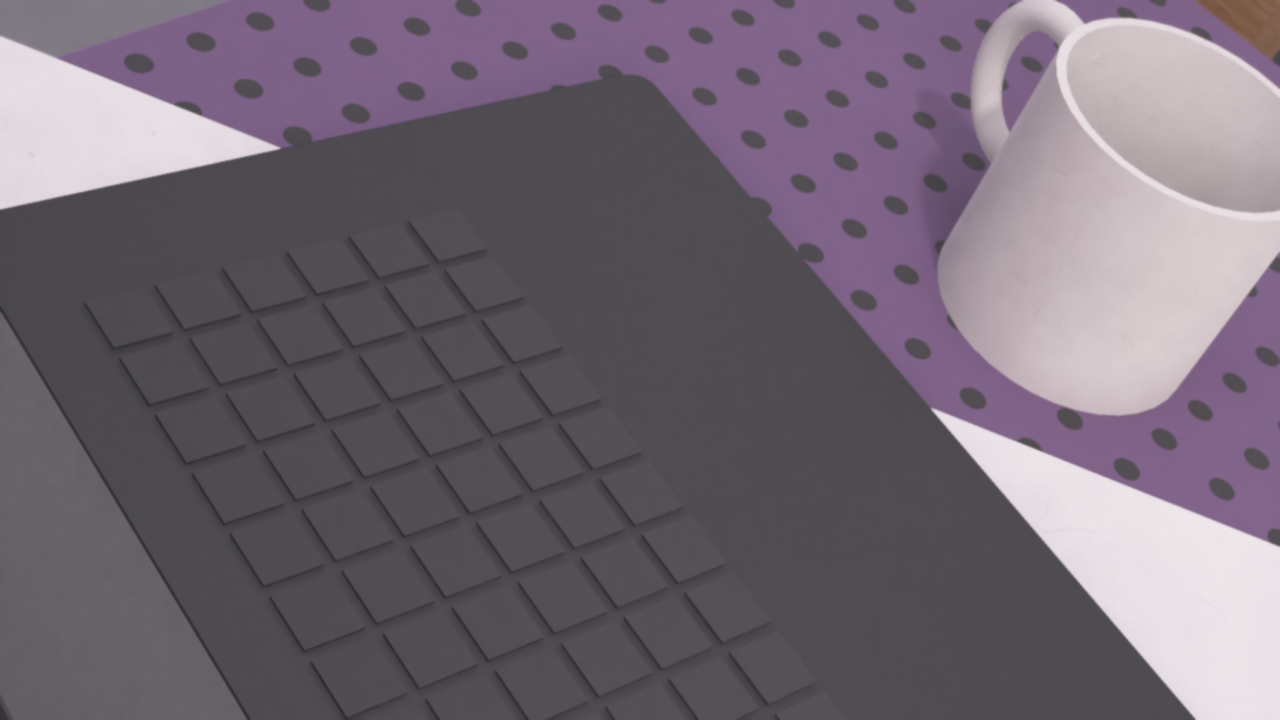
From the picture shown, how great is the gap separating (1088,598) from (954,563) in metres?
0.039

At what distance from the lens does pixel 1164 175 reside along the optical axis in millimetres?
656

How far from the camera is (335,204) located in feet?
1.857

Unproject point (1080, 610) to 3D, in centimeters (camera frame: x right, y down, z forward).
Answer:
(11.6, 6.6, 55.2)

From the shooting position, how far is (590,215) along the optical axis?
1.955 feet

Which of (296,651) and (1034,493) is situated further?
(1034,493)

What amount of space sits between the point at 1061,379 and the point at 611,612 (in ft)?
0.601

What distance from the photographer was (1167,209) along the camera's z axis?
0.570 metres

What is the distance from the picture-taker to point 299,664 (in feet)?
1.523

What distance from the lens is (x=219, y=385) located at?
51.0cm

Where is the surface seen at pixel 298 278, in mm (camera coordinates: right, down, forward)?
(-89, -21, 543)

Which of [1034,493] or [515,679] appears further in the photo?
[1034,493]

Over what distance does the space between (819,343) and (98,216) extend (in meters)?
0.199

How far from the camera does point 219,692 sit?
0.427 meters

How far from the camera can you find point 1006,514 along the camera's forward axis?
56.7cm

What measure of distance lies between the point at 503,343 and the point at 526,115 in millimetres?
95

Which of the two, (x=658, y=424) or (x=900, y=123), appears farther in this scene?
(x=900, y=123)

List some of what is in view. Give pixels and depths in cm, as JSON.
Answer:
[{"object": "mug", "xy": [1099, 234], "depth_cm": 58.3}]
